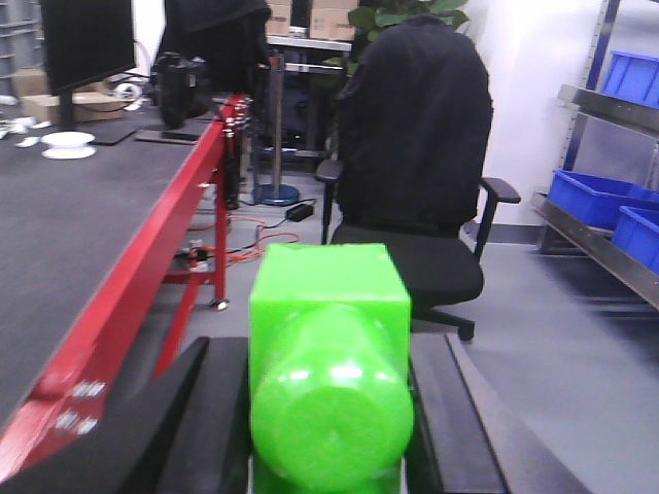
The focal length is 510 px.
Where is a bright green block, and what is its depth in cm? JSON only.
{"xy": [330, 360], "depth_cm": 8.2}
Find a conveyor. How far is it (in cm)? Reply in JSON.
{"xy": [72, 227], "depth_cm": 86.0}
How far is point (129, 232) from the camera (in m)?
0.867
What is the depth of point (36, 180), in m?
1.042
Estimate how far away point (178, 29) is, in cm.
188.8
